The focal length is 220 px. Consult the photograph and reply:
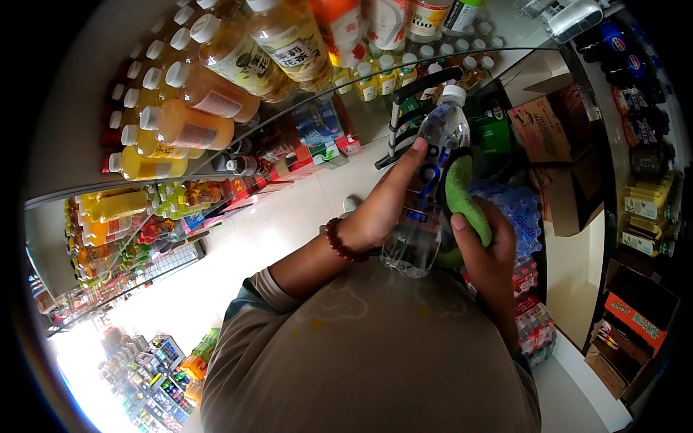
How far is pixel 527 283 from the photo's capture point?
0.871 m

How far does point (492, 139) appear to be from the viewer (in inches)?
42.00

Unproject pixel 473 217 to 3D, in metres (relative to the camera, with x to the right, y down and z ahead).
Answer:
(0.102, 0.001, 0.186)

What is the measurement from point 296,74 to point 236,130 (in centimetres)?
45.1

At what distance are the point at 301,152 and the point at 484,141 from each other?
105.7 centimetres

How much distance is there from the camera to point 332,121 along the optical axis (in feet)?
2.583

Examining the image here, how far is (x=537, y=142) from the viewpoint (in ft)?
1.962

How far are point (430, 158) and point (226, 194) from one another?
3.479ft

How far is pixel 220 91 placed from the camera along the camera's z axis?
0.720ft

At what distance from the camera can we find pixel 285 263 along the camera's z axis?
1.031ft

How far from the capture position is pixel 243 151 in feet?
1.986

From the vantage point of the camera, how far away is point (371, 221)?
239 millimetres

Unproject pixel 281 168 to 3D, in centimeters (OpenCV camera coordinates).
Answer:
(-37.2, -22.2, 94.2)

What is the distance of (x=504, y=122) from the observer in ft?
3.003

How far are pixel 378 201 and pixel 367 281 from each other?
0.386ft

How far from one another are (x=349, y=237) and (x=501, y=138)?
1.156 metres

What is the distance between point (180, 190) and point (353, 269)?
0.781m

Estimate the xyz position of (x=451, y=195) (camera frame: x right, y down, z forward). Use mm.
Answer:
(83, -20, 196)
